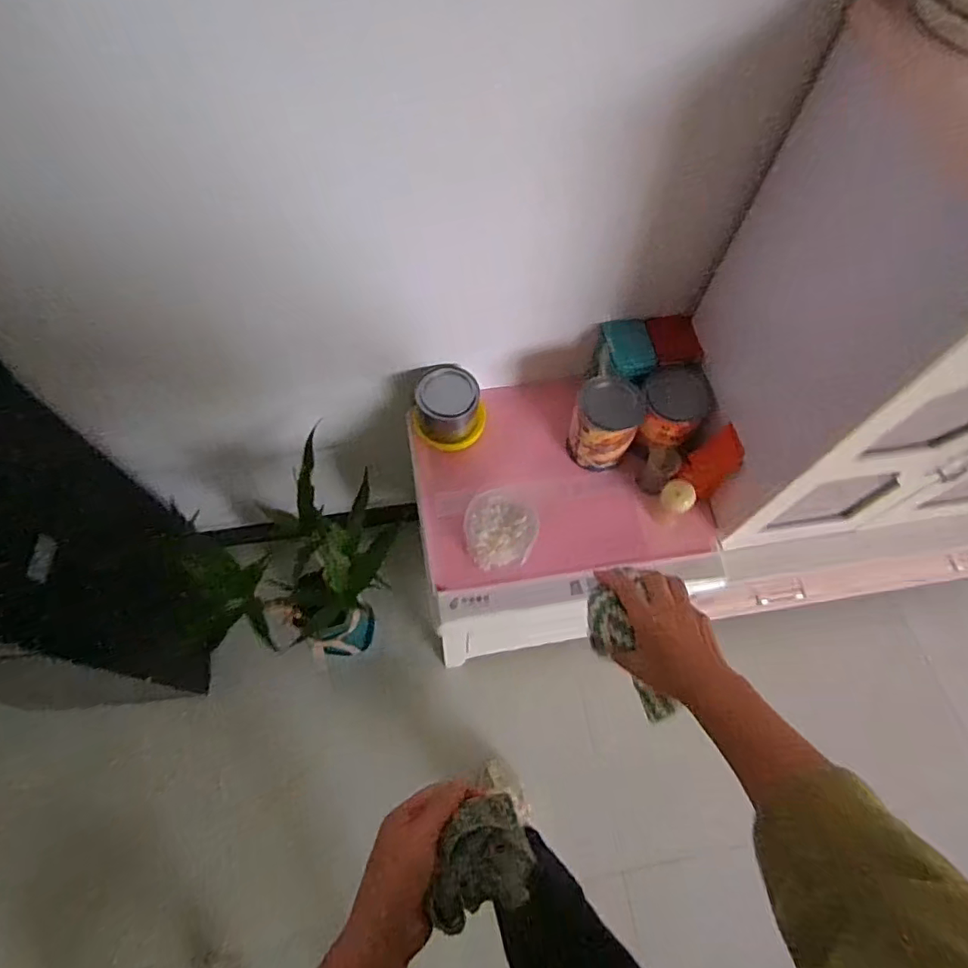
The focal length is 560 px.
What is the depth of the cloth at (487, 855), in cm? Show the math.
Opposite edges: (463, 802), (462, 930)
Real size ≈ 9.3 cm
Apparent size = √((463 - 462)² + (930 - 802)²) = 128 px
Distance from the camera = focal length × real size / apparent size = 560 × 9.3 / 128 = 40.7 cm
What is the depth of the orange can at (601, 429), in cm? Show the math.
Opposite edges: (603, 376), (603, 471)
Real size ≈ 14.9 cm
Apparent size = 471 - 376 = 95 px
Distance from the camera = focal length × real size / apparent size = 560 × 14.9 / 95 = 87.8 cm
